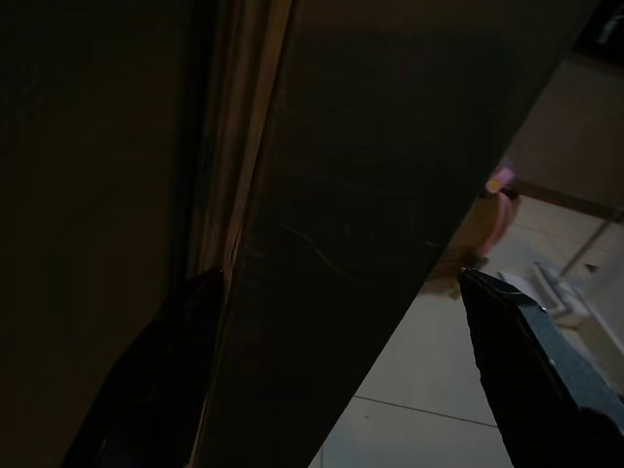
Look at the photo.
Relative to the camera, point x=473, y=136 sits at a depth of 82 millimetres.
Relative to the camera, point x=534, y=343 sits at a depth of 73 millimetres.
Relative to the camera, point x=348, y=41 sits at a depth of 69 millimetres.
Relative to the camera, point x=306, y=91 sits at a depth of 73 millimetres.
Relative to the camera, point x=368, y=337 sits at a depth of 113 millimetres.
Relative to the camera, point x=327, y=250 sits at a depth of 93 millimetres.
